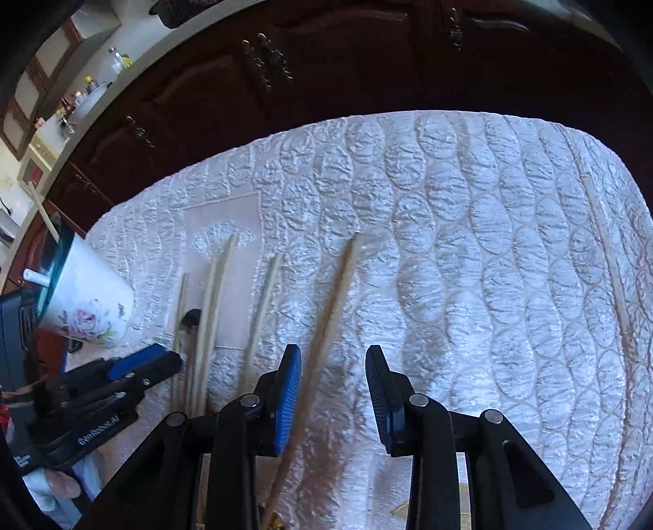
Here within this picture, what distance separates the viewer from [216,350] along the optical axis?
173mm

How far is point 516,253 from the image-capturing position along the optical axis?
13.9cm

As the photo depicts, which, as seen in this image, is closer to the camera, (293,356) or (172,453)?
(172,453)

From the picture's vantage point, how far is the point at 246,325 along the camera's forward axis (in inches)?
6.86

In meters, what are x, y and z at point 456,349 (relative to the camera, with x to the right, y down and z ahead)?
(0.073, 0.034, 0.128)

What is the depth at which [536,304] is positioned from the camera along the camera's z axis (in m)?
0.121

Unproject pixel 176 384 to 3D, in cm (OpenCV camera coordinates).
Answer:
(-12.7, 7.9, 17.2)

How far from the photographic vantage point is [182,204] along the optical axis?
24.4 centimetres

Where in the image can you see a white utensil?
(35, 277)

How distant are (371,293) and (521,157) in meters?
0.175

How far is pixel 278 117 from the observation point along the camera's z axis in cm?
53.4

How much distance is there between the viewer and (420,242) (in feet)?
0.539

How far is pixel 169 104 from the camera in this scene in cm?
43.4

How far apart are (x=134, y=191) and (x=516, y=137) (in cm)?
107.7

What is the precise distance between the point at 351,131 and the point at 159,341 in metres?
0.257

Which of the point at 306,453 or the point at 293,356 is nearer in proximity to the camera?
the point at 293,356

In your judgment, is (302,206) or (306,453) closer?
(306,453)

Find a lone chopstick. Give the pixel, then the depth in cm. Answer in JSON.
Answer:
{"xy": [333, 309], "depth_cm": 16.1}

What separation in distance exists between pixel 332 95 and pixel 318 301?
1.884ft
